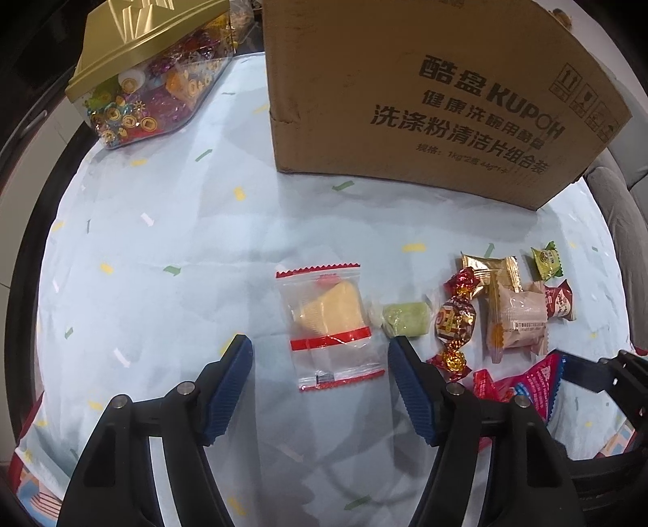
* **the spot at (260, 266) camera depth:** 13.3 centimetres.
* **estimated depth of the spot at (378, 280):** 13.4 centimetres.
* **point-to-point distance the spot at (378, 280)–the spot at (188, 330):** 10.8 centimetres.
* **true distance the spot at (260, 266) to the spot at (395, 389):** 9.7 centimetres.
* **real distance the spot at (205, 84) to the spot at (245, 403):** 28.3 centimetres.
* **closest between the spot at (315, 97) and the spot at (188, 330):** The spot at (315, 97).
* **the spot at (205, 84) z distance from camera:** 18.0 centimetres.
